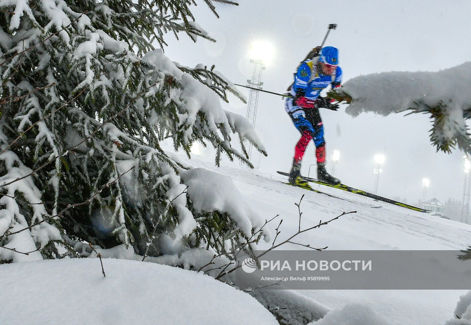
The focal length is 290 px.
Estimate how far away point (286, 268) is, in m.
2.260
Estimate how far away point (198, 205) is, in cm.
163.6
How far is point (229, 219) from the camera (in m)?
1.649
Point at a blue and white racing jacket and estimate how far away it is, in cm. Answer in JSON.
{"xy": [311, 84], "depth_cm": 303.4}
